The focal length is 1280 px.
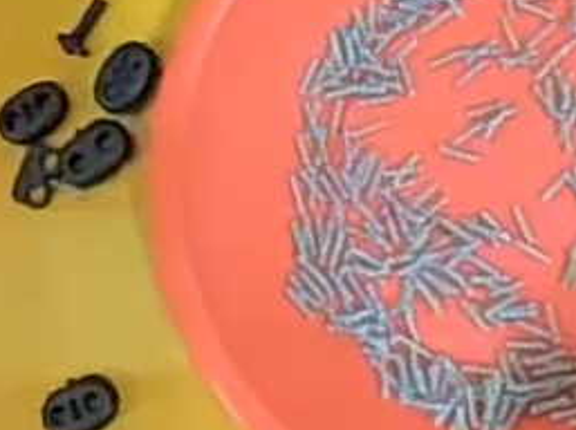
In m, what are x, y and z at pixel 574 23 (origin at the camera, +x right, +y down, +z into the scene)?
(0.081, -0.054, 0.354)

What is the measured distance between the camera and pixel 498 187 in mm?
355

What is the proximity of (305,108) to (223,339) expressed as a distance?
70 millimetres

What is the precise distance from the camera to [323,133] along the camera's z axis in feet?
1.198

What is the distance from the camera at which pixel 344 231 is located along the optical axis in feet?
1.184

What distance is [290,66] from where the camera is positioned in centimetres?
36.4

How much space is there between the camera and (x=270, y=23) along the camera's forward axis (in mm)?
361

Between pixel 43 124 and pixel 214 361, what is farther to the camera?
pixel 43 124

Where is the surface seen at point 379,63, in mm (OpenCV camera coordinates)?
(26, -43, 364)

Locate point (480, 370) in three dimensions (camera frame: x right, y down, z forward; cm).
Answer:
(5.3, 4.3, 34.9)

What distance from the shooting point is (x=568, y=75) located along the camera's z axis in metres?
0.353

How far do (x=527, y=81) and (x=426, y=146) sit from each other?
0.111 feet

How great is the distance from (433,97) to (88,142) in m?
0.101

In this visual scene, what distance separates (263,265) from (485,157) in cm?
6.9

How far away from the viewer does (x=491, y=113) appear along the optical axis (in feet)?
1.172

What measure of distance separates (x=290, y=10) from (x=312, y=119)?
0.032m

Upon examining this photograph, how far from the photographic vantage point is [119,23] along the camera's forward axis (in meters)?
0.382

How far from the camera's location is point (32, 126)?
1.254ft

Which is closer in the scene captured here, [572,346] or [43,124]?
[572,346]

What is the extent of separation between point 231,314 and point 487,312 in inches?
2.74
